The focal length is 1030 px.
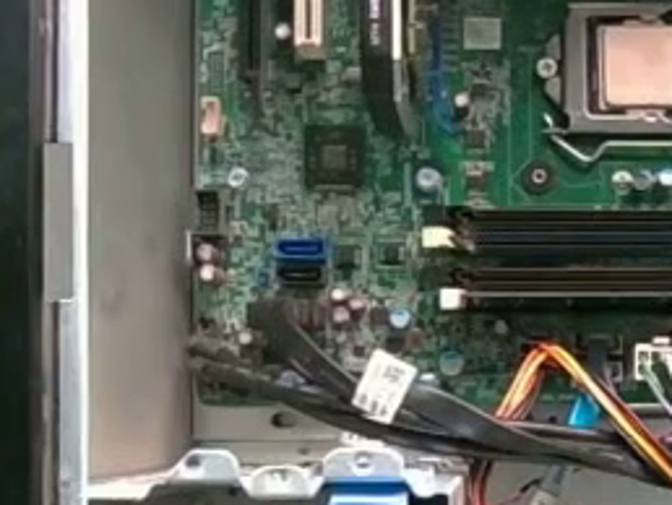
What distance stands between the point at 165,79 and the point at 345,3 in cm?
7.0

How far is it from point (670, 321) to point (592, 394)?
56mm

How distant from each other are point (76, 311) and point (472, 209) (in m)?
0.17

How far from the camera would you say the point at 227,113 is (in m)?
0.38

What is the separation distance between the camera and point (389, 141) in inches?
14.71

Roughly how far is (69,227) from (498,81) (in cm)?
19.3

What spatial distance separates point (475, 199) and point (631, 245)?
0.06m

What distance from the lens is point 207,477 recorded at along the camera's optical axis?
8.72 inches

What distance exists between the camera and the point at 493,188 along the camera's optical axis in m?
0.36

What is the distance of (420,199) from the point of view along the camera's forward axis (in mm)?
369

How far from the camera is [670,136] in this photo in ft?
1.17

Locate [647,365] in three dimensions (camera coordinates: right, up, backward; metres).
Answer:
(0.101, -0.036, -0.324)

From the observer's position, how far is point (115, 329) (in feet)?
1.00

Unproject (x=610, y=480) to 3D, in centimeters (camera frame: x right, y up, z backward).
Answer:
(9.9, -8.2, -36.0)

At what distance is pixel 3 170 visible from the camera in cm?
22.1

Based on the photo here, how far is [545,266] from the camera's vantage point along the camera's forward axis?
0.35 m

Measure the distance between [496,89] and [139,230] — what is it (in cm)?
13.2

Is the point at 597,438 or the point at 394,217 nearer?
the point at 597,438

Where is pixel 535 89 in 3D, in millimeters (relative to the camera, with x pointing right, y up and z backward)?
(71, 57, -369)
